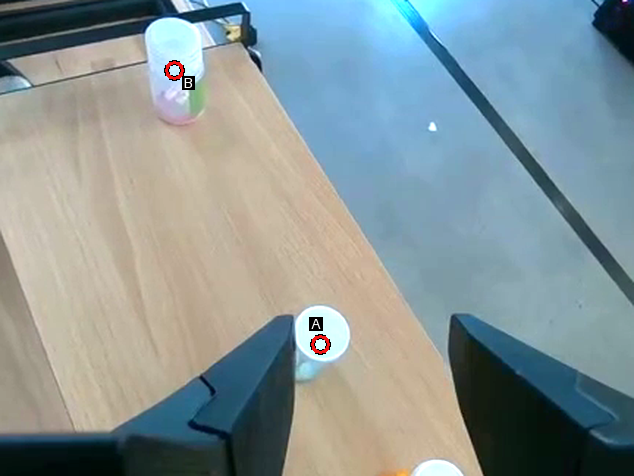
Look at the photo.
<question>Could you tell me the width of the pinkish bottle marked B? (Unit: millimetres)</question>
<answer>34</answer>
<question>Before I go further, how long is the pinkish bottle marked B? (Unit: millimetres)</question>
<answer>65</answer>
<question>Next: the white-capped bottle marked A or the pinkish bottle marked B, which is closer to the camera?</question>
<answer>white-capped bottle</answer>
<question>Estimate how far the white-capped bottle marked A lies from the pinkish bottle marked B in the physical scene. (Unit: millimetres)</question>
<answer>193</answer>
